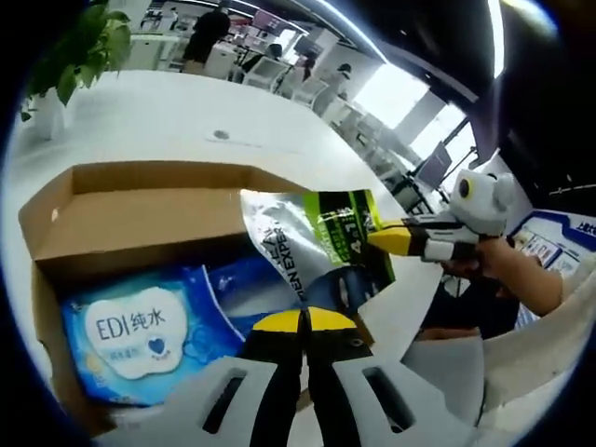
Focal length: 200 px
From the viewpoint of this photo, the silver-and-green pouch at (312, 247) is 16 cm away.
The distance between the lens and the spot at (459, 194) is 18 cm.
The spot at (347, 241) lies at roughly 19 cm from the camera.
